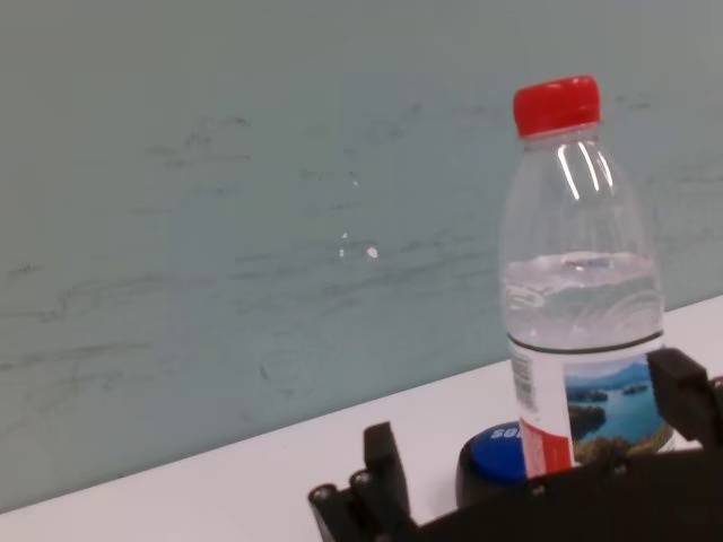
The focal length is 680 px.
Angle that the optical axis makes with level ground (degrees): 12
